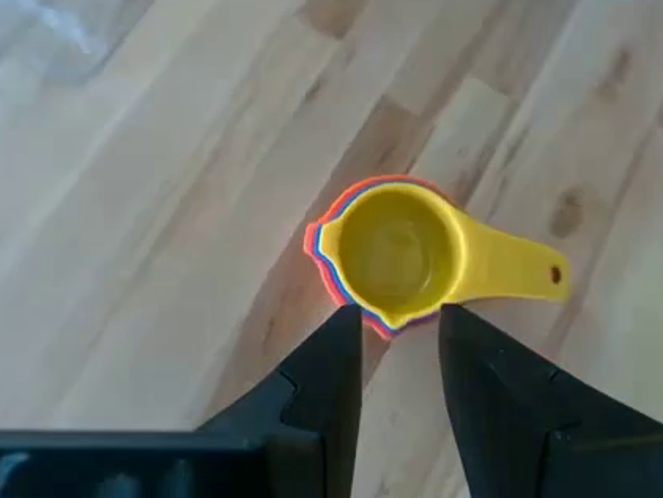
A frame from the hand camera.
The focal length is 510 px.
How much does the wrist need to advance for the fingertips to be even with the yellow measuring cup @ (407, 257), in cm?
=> 17.7 centimeters.
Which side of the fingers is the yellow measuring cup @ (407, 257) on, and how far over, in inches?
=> Approximately 0.7 inches right.
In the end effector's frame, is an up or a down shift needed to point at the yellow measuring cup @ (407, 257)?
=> Shift down.
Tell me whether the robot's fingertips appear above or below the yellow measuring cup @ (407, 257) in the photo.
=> In the photo, the robot's fingertips are below the yellow measuring cup @ (407, 257).
